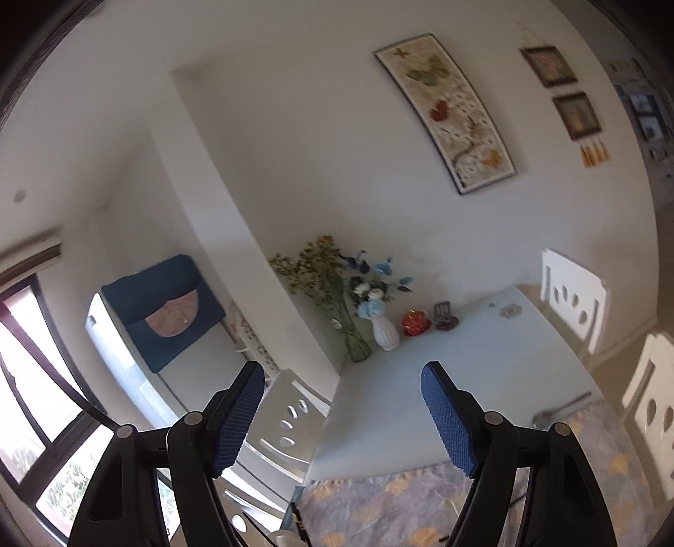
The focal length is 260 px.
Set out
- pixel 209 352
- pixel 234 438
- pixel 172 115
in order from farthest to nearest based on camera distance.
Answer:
pixel 209 352
pixel 172 115
pixel 234 438

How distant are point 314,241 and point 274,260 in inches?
7.46

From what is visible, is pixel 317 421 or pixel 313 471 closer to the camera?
pixel 313 471

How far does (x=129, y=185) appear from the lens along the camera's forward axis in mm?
1115

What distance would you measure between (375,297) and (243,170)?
2.485 feet

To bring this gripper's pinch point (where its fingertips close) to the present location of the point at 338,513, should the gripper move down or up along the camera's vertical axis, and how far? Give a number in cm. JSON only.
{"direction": "down", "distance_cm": 45.3}

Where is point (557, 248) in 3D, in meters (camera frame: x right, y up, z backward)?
(0.923, 0.212, -0.786)

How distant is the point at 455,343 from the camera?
0.82 m

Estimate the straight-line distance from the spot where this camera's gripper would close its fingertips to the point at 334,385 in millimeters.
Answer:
987

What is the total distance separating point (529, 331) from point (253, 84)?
55.49 inches

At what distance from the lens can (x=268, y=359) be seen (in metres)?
1.08

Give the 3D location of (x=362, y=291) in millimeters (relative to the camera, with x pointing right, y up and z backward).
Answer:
(93, 25, -977)

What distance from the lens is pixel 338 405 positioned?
0.85m

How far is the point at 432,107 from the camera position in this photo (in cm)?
68.9

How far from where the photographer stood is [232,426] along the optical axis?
7.9 centimetres

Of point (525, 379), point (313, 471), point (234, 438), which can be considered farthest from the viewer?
point (313, 471)

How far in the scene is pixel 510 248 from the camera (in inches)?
33.59

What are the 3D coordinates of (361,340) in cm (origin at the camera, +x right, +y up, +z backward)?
(9.7, -17.7, -107.6)

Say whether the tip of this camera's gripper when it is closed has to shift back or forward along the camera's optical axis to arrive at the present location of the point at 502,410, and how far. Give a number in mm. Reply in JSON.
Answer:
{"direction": "forward", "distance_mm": 355}

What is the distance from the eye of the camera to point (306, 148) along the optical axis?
34.48 inches

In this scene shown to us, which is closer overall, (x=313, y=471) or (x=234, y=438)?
(x=234, y=438)

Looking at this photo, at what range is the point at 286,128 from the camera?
854 mm

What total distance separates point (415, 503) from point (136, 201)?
6.183 ft

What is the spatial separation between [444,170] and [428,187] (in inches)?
3.68

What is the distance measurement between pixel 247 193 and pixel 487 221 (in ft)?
3.07

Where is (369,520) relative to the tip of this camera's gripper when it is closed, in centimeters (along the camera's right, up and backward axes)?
(6.4, -43.1, -26.3)

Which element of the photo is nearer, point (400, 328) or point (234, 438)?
point (234, 438)
